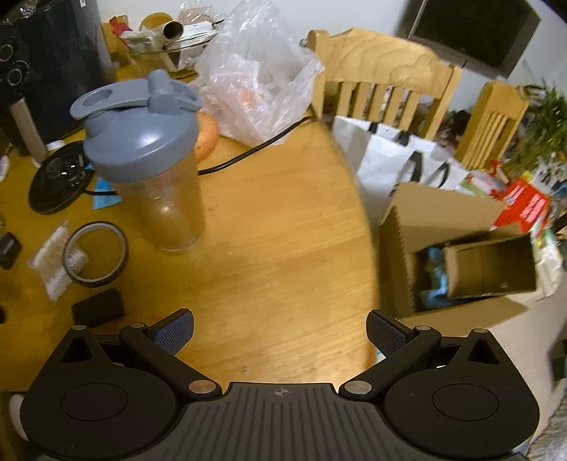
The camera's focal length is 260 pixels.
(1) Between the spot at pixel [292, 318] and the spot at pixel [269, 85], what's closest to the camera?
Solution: The spot at pixel [292, 318]
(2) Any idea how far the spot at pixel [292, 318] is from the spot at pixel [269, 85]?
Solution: 36.3 centimetres
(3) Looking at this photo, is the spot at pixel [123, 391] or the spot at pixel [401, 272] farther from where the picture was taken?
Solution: The spot at pixel [401, 272]
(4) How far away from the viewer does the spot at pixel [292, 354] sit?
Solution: 26.8 centimetres
